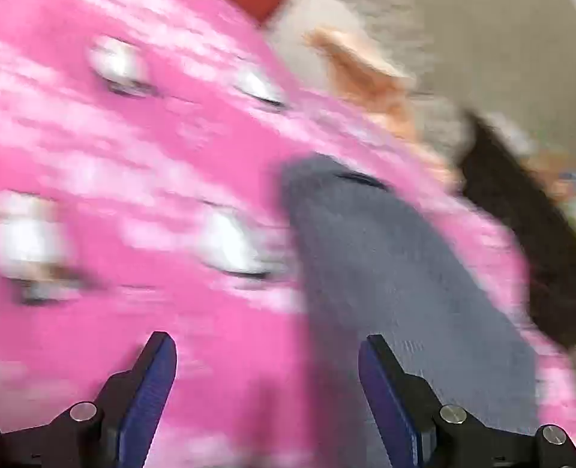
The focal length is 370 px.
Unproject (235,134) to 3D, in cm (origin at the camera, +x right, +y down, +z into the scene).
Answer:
(-3.5, -6.7, 24.1)

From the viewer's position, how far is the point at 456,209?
57.0 centimetres

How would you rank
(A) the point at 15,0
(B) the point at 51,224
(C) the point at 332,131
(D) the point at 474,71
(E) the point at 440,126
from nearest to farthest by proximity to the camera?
1. (B) the point at 51,224
2. (A) the point at 15,0
3. (C) the point at 332,131
4. (E) the point at 440,126
5. (D) the point at 474,71

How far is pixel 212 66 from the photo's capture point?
9.43 inches

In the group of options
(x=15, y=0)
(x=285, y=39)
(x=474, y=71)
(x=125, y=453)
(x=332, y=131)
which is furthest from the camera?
(x=474, y=71)

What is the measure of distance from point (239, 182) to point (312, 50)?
23.59 inches

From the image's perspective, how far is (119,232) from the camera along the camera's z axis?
14.8cm

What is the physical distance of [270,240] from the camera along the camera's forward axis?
221 millimetres

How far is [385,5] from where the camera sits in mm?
846

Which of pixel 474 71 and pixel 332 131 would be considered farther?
pixel 474 71

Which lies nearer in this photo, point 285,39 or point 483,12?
point 285,39

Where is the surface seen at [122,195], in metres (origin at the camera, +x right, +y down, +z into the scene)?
(-0.076, -0.019, 0.159)

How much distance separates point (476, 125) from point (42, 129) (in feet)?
4.974

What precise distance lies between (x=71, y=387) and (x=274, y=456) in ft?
0.287

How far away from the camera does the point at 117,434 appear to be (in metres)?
0.065

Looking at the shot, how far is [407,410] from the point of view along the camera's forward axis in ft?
0.253

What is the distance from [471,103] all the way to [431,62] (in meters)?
0.531

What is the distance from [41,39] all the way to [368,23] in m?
0.901

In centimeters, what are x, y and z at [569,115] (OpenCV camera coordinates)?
(147.7, -63.7, 144.7)

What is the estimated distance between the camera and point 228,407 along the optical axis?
0.454 feet

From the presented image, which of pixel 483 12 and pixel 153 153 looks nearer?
pixel 153 153

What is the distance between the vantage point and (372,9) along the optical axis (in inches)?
33.06

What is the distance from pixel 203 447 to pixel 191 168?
147 mm
